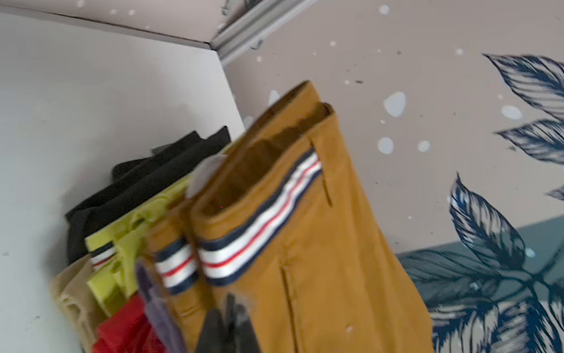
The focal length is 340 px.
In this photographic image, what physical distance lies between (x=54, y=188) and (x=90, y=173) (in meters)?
0.041

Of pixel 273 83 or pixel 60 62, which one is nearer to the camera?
pixel 60 62

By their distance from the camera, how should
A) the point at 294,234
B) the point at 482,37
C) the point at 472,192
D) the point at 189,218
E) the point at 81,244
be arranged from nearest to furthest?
the point at 189,218 → the point at 294,234 → the point at 81,244 → the point at 482,37 → the point at 472,192

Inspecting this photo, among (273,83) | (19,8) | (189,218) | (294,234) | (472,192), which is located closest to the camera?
(189,218)

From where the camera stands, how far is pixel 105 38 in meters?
0.386

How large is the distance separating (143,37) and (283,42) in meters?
0.250

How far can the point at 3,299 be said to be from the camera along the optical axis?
239mm

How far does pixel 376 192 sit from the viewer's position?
22.88 inches

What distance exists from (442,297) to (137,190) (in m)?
0.472

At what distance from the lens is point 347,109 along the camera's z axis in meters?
0.571

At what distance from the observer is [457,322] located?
0.571 meters

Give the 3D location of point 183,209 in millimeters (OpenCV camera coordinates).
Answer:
(-43, 13, 146)

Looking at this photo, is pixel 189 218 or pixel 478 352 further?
pixel 478 352

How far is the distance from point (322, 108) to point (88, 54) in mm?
282

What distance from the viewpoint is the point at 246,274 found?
0.157 meters

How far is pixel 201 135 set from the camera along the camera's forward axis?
1.616ft

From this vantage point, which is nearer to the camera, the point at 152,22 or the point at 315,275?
the point at 315,275

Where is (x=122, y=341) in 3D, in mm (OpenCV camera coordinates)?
(-102, 97, 216)

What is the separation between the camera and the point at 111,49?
0.389 metres

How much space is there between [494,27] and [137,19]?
0.484 metres

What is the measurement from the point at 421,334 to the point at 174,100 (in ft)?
1.234

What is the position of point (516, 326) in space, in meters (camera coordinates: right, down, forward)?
(0.302, 0.179, 0.541)

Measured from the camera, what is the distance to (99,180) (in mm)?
330
